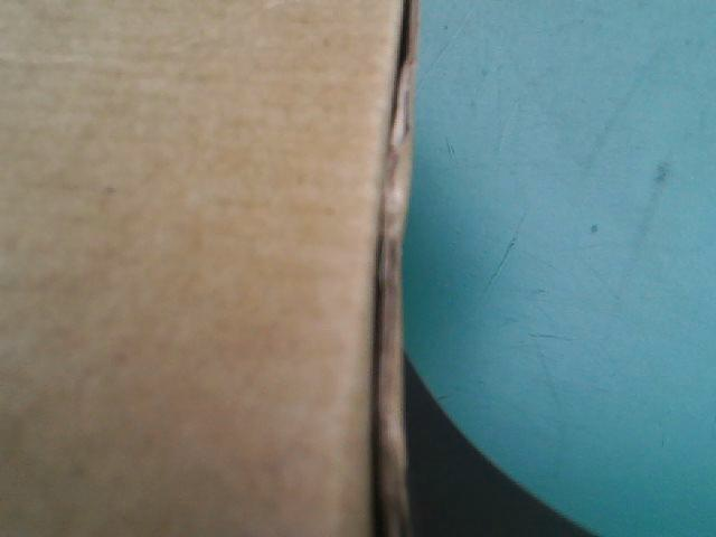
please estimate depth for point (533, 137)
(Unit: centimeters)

Around 25.4 cm.

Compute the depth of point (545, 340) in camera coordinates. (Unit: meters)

Around 0.261 m.

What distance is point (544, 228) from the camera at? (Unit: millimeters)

Around 257 mm.

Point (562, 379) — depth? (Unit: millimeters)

Around 261 mm.

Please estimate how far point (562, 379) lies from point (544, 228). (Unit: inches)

Around 2.8 in.

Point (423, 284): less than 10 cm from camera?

No.

